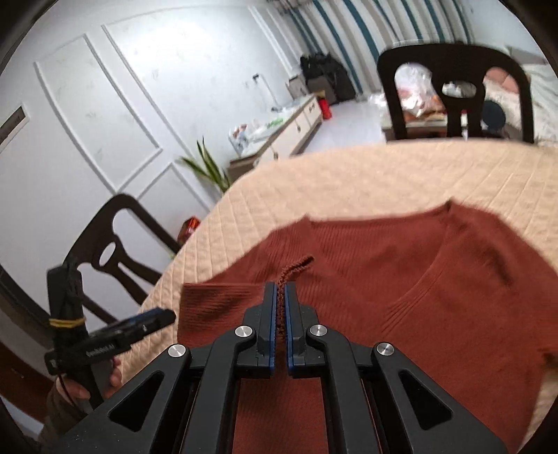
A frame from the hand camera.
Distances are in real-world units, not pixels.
distance between point (105, 206) and point (415, 135): 54.5 inches
distance from camera to point (415, 135): 34.6 inches
foreground pick, point (195, 185) vs point (286, 169): point (286, 169)
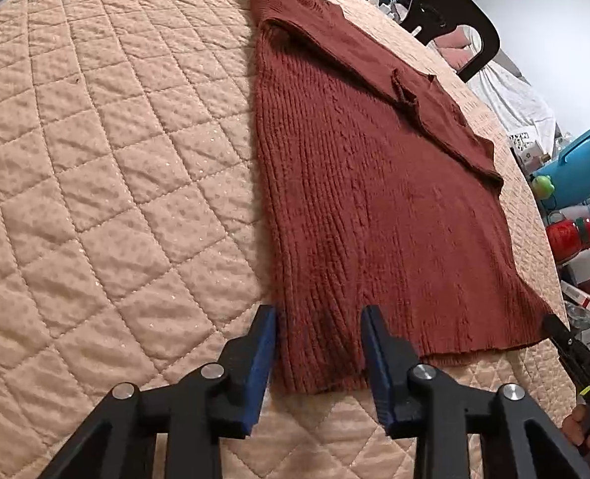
distance between point (238, 285) and point (460, 73): 32.5 inches
distance from camera to point (371, 82): 9.3 inches
foreground pick, point (132, 284) vs point (289, 165): point (132, 284)
